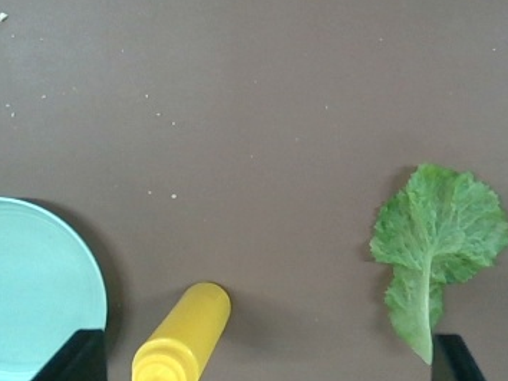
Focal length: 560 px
Q: If a level laser beam moves upward across the image from its bottom, which of the yellow squeeze bottle at (182, 342) or the green lettuce leaf at (436, 240) does it cross first? Format: JSON
A: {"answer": "the yellow squeeze bottle"}
Q: Which horizontal direction in the camera image points from the yellow squeeze bottle at (182, 342) toward the green lettuce leaf at (436, 240): right or left? Format: JSON
A: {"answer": "right"}
Q: Someone who gets it wrong says the green lettuce leaf at (436, 240) is on which side of the gripper in the camera view, left or right? Format: JSON
A: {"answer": "left"}
